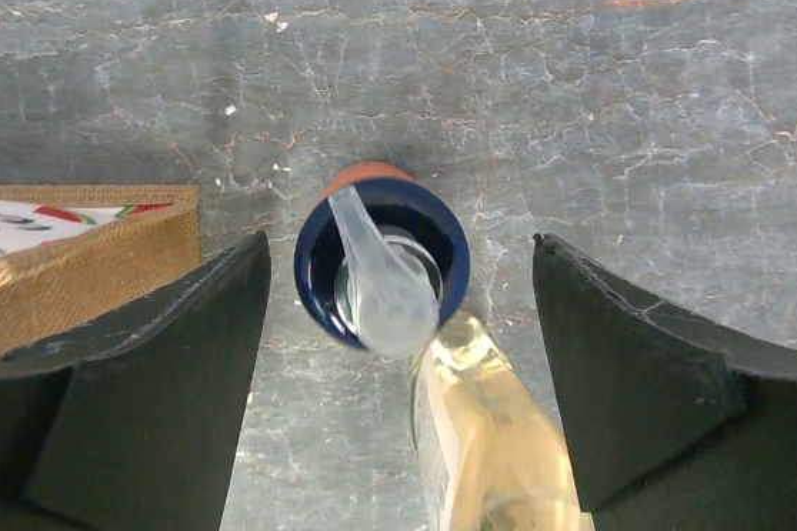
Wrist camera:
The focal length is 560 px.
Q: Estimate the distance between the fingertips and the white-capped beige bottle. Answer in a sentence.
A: Measured from the fingertips, the white-capped beige bottle is 0.081 meters away.
